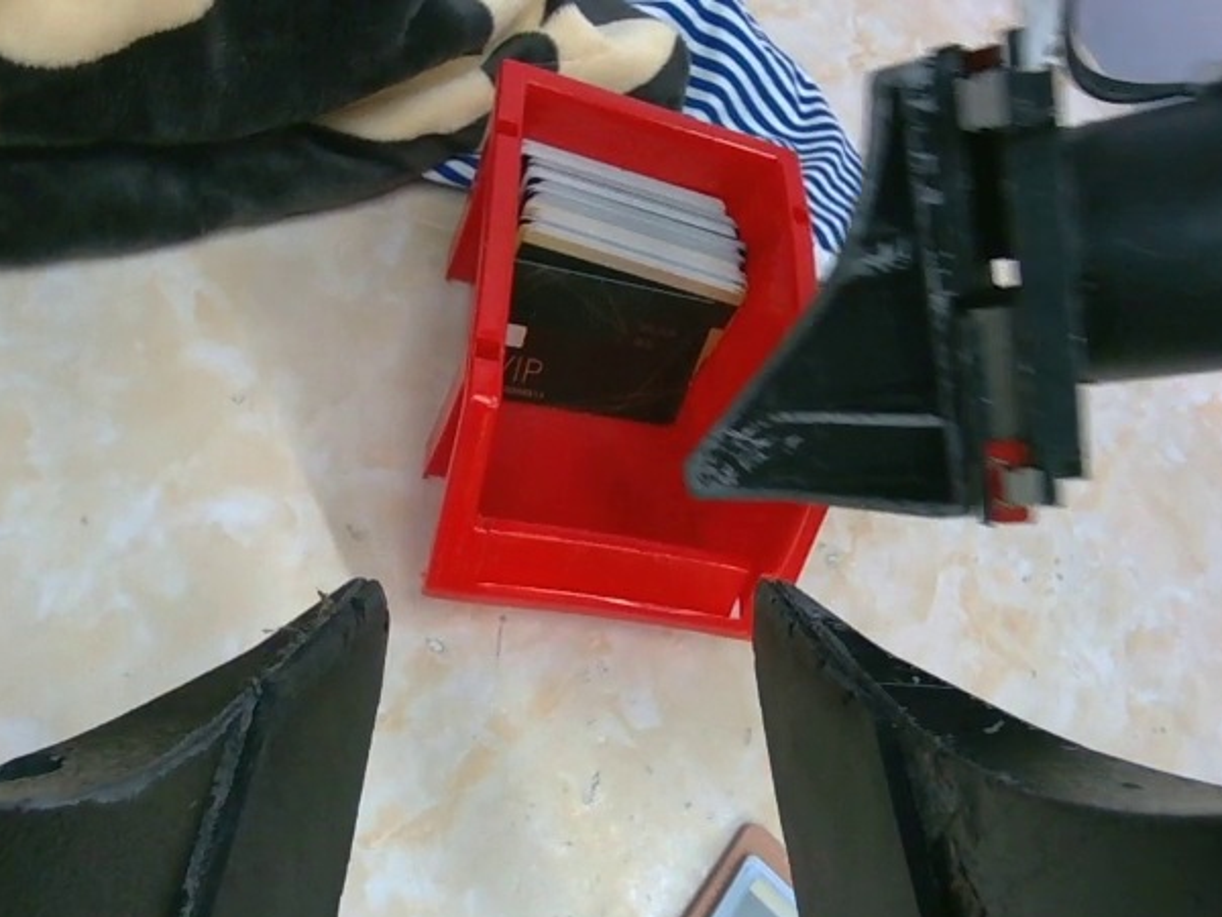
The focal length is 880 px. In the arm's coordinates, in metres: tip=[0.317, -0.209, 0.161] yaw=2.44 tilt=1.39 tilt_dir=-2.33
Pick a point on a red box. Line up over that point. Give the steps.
Red box: at (638, 549)
Going straight down, the gripper lands at: (423, 773)
Error right in the picture ≈ 0.054 m
Error up in the picture ≈ 0.061 m
Picture right, in the arm's axes = (cos(yaw), sin(yaw)) = (cos(2.44), sin(2.44)) = (-0.764, 0.645)
Picture up, in the arm's axes = (-sin(yaw), cos(yaw)) = (-0.645, -0.764)
Move = error right * picture right + error up * picture up = 0.054 * (-0.764, 0.645) + 0.061 * (-0.645, -0.764) = (-0.081, -0.012) m
New position = tip + move = (0.317, -0.209) + (-0.081, -0.012) = (0.236, -0.221) m
Length of the move = sqrt((-0.081)^2 + (-0.012)^2) = 0.082 m
Lined up before the move (within 0.02 m)? 0.082 >= 0.02, so no
